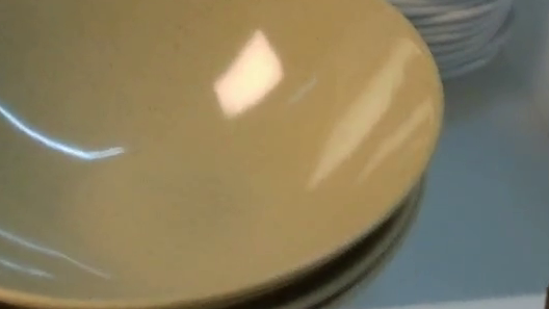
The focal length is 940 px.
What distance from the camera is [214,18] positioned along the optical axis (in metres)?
0.440

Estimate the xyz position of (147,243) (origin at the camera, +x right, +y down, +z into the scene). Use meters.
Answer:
(-0.054, 0.038, 0.399)

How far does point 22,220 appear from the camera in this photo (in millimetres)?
387

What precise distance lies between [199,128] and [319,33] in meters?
0.072

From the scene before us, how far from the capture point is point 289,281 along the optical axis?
29.9 cm

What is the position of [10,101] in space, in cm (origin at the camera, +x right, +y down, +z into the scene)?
(-11.6, -2.3, 41.3)

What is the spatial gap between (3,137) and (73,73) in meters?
0.045

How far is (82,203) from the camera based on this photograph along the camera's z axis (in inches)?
16.14

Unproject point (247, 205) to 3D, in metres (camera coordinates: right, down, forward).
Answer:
(-0.012, 0.022, 0.409)

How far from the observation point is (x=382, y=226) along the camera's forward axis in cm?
33.0

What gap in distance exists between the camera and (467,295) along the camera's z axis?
426 mm

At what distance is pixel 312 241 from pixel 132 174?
102 mm

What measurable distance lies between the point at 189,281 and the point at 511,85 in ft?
0.790

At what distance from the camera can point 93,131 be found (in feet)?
1.411

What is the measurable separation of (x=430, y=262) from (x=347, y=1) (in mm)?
127

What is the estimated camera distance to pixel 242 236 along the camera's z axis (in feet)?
1.304

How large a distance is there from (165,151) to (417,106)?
12.8cm

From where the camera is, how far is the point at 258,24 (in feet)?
1.432
